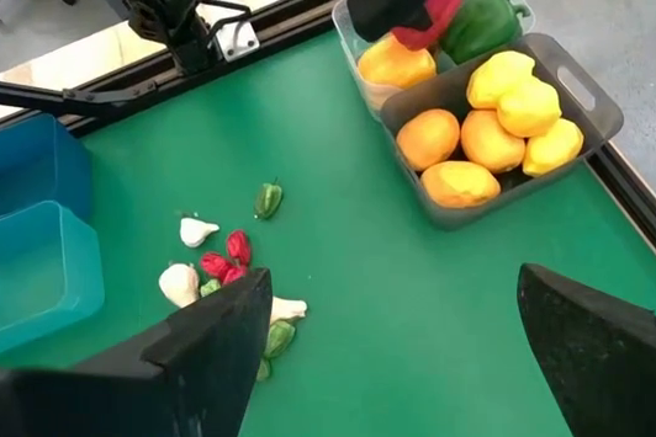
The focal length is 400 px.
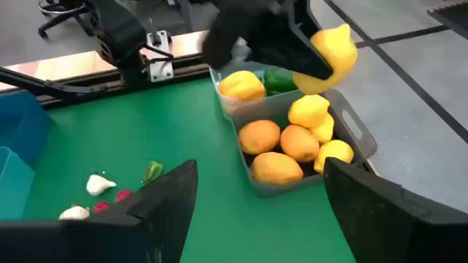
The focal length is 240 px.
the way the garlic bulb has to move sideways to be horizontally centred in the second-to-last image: right.
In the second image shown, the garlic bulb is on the left.
